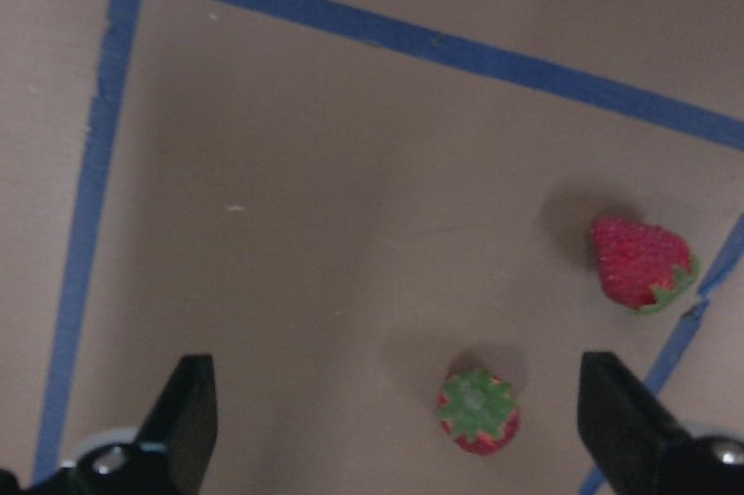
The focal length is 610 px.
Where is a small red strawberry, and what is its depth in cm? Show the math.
Position in the image: (647, 264)
Edges: (630, 308), (650, 226)
Apparent size = √((650 - 630)² + (308 - 226)²) = 84 px
Real size ≈ 3.0 cm
Distance from the camera = focal length · real size / apparent size = 610 · 3.0 / 84 = 21.8 cm
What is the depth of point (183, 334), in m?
0.239
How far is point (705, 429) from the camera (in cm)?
26.4
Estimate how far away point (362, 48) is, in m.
0.201
